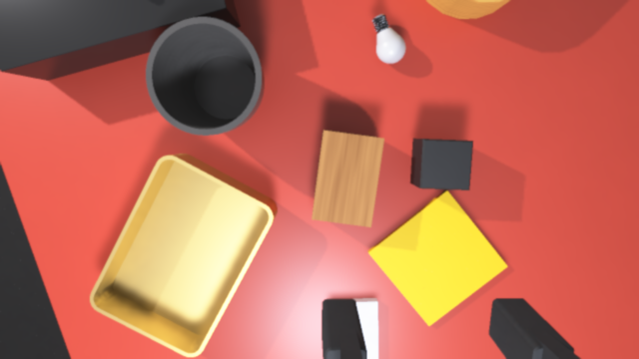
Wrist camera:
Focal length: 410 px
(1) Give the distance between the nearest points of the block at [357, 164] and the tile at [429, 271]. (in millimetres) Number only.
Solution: 27
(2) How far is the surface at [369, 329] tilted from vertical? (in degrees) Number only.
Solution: 90
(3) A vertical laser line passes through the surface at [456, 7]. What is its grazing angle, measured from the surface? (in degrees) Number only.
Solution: 0
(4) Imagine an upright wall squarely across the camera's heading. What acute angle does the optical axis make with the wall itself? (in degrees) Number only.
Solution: 6
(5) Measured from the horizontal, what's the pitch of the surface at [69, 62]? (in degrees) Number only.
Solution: 90
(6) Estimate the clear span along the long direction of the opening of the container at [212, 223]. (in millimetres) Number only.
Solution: 156
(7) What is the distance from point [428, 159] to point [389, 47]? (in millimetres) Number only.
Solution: 105
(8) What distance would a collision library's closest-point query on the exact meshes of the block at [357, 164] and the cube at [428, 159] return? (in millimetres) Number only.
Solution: 33
